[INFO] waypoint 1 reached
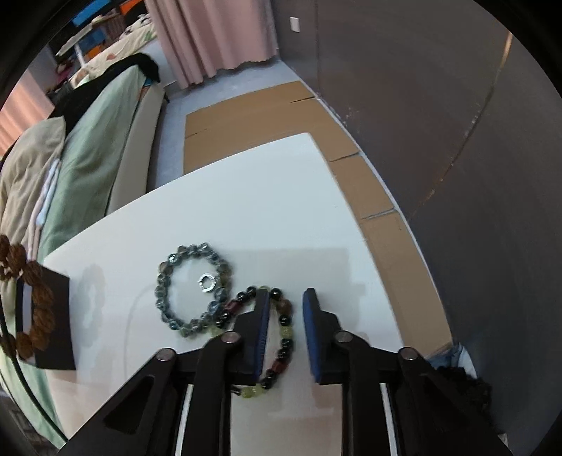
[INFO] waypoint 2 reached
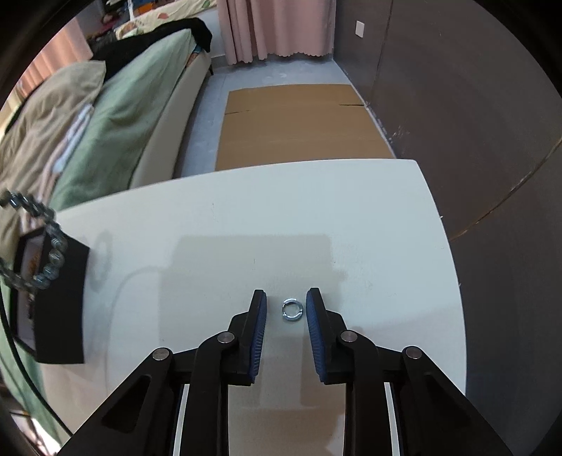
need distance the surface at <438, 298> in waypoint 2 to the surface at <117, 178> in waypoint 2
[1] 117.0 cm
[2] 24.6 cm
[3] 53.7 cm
3
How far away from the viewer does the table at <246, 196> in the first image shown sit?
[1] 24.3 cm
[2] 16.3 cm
2
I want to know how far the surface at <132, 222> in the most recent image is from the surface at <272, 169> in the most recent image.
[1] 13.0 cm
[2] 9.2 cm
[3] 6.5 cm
1
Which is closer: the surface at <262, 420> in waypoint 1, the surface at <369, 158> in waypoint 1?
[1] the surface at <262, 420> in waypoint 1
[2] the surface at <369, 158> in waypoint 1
1
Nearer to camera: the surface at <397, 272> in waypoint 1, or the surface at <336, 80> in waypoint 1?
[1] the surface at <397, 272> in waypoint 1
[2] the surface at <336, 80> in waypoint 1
1
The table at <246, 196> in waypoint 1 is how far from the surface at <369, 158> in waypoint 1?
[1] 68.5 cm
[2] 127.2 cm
1
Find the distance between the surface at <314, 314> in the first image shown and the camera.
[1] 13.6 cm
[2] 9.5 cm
2
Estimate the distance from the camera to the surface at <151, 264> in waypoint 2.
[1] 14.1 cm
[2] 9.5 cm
1
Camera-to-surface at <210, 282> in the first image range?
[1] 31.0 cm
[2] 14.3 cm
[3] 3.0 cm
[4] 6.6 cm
2
